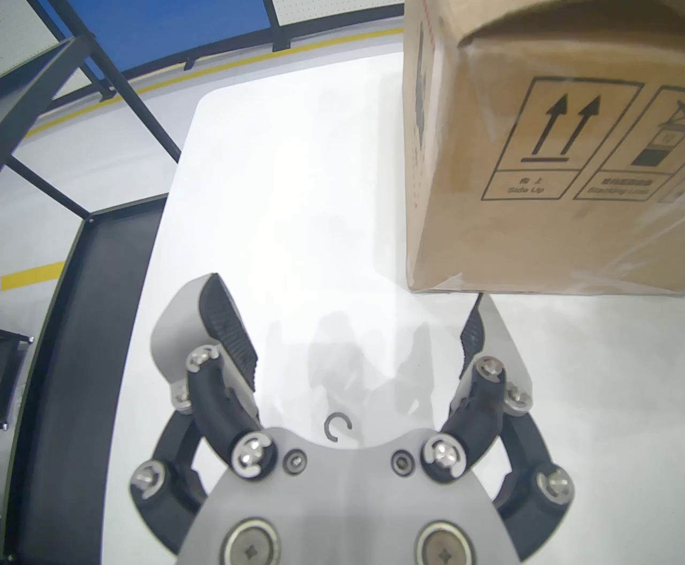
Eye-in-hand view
Input: Estimate the real-world distance between the surface at (100,426) and the surface at (228,548). (Unit: inches) A rough figure will do. Return JSON.
Output: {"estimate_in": 24}
Input: I want the one farther from the camera, the surface at (100,426) or the surface at (228,548). Return JSON.
Output: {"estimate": "surface at (100,426)"}
Input: What is the Euclidean distance between the surface at (436,385) and the surface at (363,295) (inches)? A rough figure will do. Return JSON.
Output: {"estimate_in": 3}
Input: Next: depth of the surface at (340,13) minus depth of the surface at (257,285). (Unit: inches) A rough figure will do. Return JSON.
Output: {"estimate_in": 56}
Input: camera to the surface at (164,414) distance pls
(Unit: inches) A rough figure will do. Return JSON.
Output: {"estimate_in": 8}
Input: How far from the camera would you say the surface at (363,295) is (inches)? A rough figure will do. Return JSON.
Output: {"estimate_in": 8}
Input: How far does the camera sit from the surface at (436,385) (inches)? A rough figure will do. Return JSON.
Output: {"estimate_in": 7}
Input: Between the surface at (257,285) and the surface at (164,414), how far is it (inches)? A rough figure will do. Return JSON.
Output: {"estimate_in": 5}
